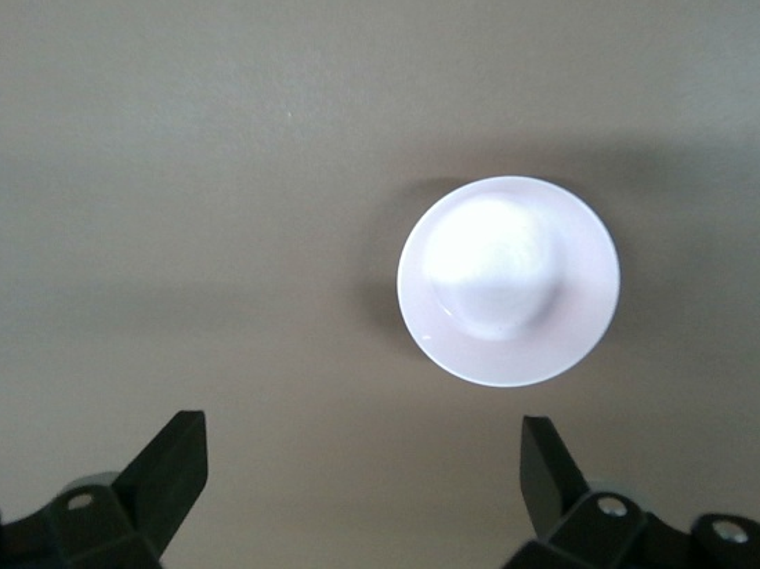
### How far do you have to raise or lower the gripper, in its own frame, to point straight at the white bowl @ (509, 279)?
2.6 cm up.

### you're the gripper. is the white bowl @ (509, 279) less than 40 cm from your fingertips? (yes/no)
Yes.

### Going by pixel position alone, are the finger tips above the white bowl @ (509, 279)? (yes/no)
No.

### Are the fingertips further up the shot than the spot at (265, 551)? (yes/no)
Yes.

